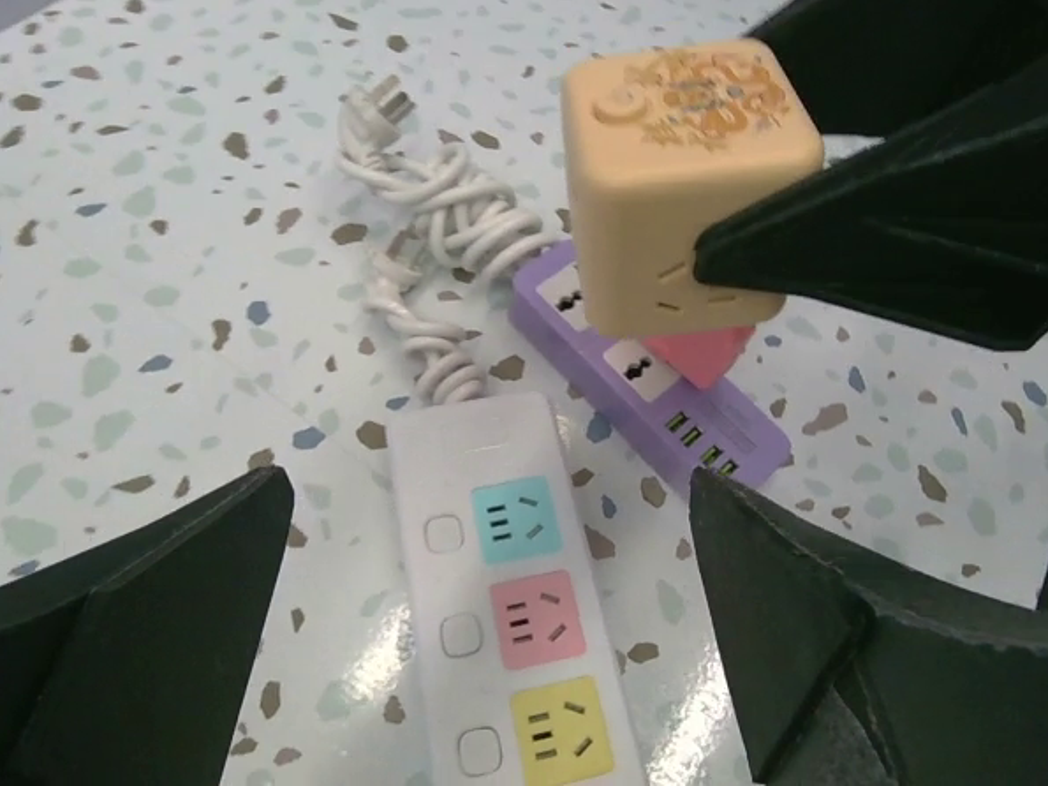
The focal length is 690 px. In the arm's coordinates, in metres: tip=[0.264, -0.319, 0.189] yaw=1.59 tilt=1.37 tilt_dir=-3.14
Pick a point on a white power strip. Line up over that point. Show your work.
White power strip: pixel (520, 681)
Where the gripper would land: (482, 616)
Gap right in the image ≈ 0.016 m
Gap up in the image ≈ -0.024 m
Image right, in the arm's axes = (cos(yaw), sin(yaw)) = (cos(1.59), sin(1.59)) = (-0.019, 1.000)
Image up, in the arm's axes = (-sin(yaw), cos(yaw)) = (-1.000, -0.019)
Move = gap right * image right + gap up * image up = 0.016 * (-0.019, 1.000) + (-0.024) * (-1.000, -0.019) = (0.024, 0.016) m
Target = tip + move = (0.264, -0.319) + (0.024, 0.016) = (0.288, -0.303) m
Length of the move = sqrt(0.024^2 + 0.016^2) = 0.029 m
Lined up before the move (within 0.02 m)? 0.029 >= 0.02, so no
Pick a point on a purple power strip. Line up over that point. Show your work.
Purple power strip: pixel (680, 425)
Where the gripper would land: (482, 616)
Gap right in the image ≈ 0.092 m
Gap up in the image ≈ 0.086 m
Image right, in the arm's axes = (cos(yaw), sin(yaw)) = (cos(1.59), sin(1.59)) = (-0.019, 1.000)
Image up, in the arm's axes = (-sin(yaw), cos(yaw)) = (-1.000, -0.019)
Move = gap right * image right + gap up * image up = 0.092 * (-0.019, 1.000) + 0.086 * (-1.000, -0.019) = (-0.088, 0.090) m
Target = tip + move = (0.264, -0.319) + (-0.088, 0.090) = (0.176, -0.229) m
Length of the move = sqrt((-0.088)^2 + 0.090^2) = 0.126 m
Lined up before the move (within 0.02 m)? 0.126 >= 0.02, so no
